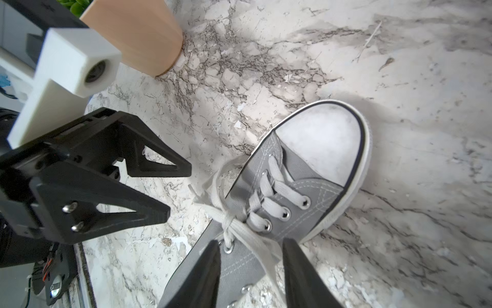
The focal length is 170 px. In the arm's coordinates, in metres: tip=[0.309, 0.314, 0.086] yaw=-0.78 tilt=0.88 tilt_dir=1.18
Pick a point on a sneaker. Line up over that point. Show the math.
Sneaker: pixel (298, 183)
Going straight down, the gripper lands at: (265, 244)
Gap right in the image ≈ 0.024 m
Gap up in the image ≈ 0.039 m
Image right, in the arm's axes = (cos(yaw), sin(yaw)) = (cos(-0.78), sin(-0.78)) = (0.711, -0.703)
Image up, in the arm's axes = (-sin(yaw), cos(yaw)) = (0.703, 0.711)
Move = gap right × image right + gap up × image up = 0.024 × (0.711, -0.703) + 0.039 × (0.703, 0.711) = (0.044, 0.011) m
Target = tip + move = (0.309, 0.314) + (0.044, 0.011) = (0.353, 0.325) m
Length of the move = √(0.044² + 0.011²) = 0.045 m
Lined up already (within 0.02 m)? 0.045 ≥ 0.02, so no
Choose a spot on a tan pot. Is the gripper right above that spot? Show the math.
Tan pot: pixel (139, 26)
Going straight down, the gripper lands at: (265, 244)
Gap right in the image ≈ -0.174 m
Gap up in the image ≈ 0.257 m
Image right, in the arm's axes = (cos(yaw), sin(yaw)) = (cos(-0.78), sin(-0.78)) = (0.711, -0.703)
Image up, in the arm's axes = (-sin(yaw), cos(yaw)) = (0.703, 0.711)
Move = gap right × image right + gap up × image up = -0.174 × (0.711, -0.703) + 0.257 × (0.703, 0.711) = (0.057, 0.305) m
Target = tip + move = (0.309, 0.314) + (0.057, 0.305) = (0.366, 0.619) m
Length of the move = √(0.057² + 0.305²) = 0.310 m
Lined up (within 0.02 m)? 0.310 ≥ 0.02, so no
